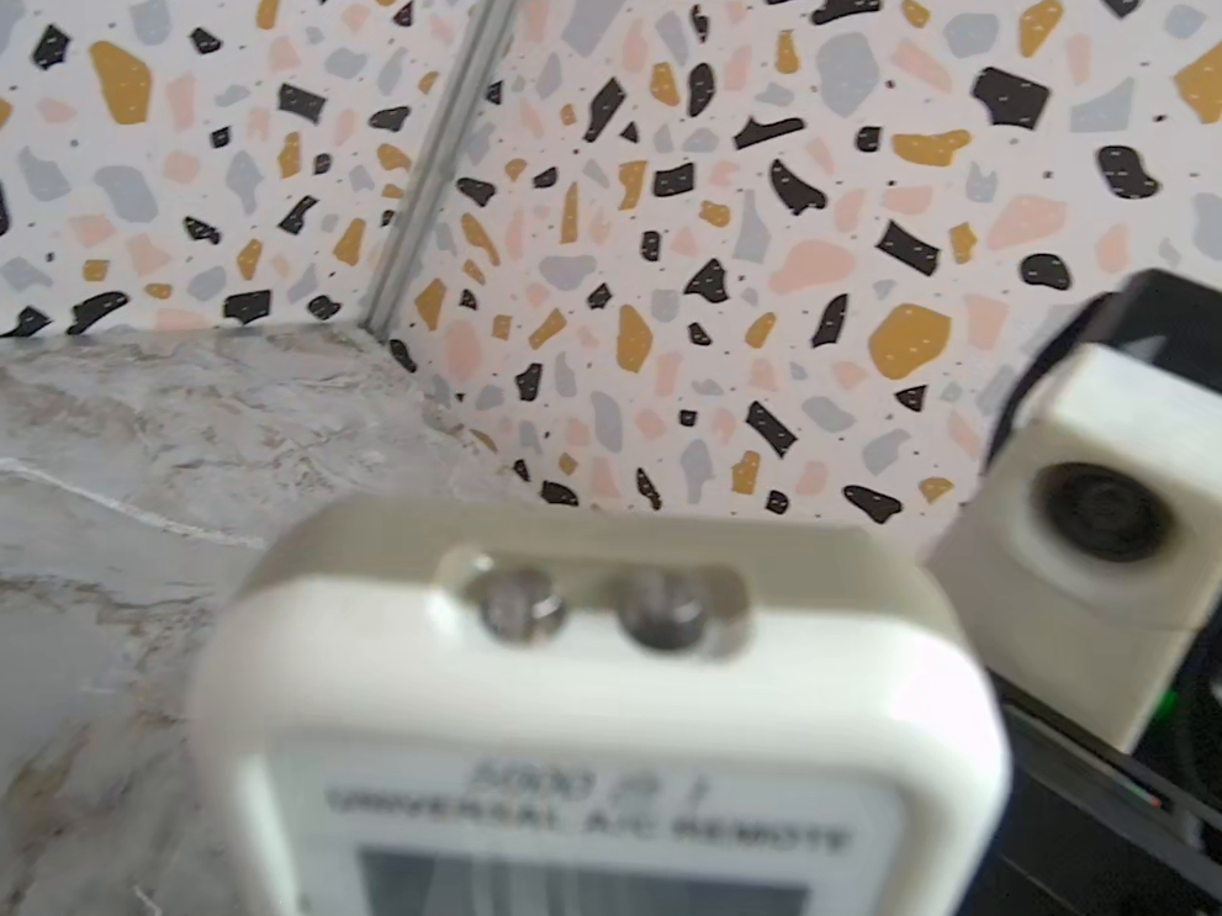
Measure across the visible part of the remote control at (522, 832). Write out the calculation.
Actual size: about 4.8 cm
Endpoints: (222, 832), (992, 832)
Size in the image = 992 - 222 = 770 px
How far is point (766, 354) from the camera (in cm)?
76.4
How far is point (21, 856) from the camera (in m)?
0.36
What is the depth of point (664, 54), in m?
0.76
